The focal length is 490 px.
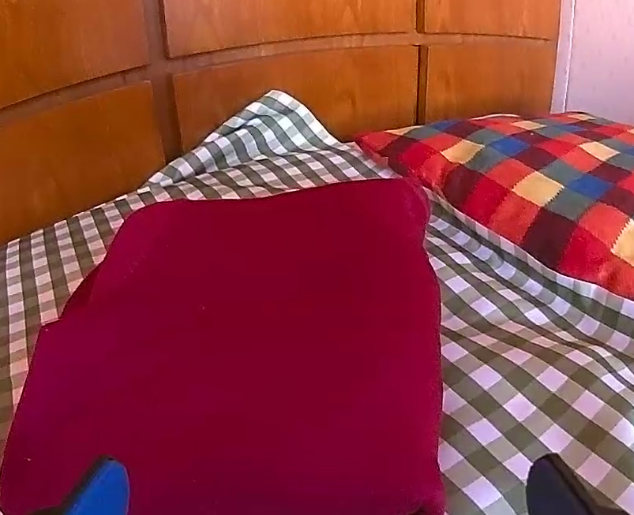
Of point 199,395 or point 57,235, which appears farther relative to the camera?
point 57,235

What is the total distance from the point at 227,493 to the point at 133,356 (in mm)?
73

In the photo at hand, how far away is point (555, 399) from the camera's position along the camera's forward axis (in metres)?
0.238

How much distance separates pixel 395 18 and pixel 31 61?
0.483 meters

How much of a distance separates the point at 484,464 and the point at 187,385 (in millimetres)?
148

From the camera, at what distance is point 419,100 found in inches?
28.72

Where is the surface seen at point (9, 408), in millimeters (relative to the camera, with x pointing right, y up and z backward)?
(-198, -90, -256)

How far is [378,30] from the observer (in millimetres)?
639

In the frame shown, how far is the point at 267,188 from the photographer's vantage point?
1.651 feet

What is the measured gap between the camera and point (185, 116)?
0.563m

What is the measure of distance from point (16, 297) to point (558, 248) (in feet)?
1.467

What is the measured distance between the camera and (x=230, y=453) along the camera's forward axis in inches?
6.10

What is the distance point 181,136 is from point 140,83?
8.8 cm

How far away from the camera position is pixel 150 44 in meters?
0.500

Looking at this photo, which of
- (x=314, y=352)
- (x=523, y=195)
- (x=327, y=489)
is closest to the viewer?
(x=327, y=489)

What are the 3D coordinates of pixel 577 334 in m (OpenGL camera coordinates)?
(0.179, -0.048, -0.297)

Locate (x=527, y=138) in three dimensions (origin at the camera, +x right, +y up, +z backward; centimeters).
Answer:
(21.7, 13.0, -46.5)

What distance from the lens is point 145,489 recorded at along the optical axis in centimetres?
14.9

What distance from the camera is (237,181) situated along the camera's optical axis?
20.56 inches

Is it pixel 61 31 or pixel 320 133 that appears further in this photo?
pixel 320 133

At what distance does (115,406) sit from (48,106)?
437 millimetres

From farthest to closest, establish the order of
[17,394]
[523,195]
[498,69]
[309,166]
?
[498,69] → [309,166] → [523,195] → [17,394]
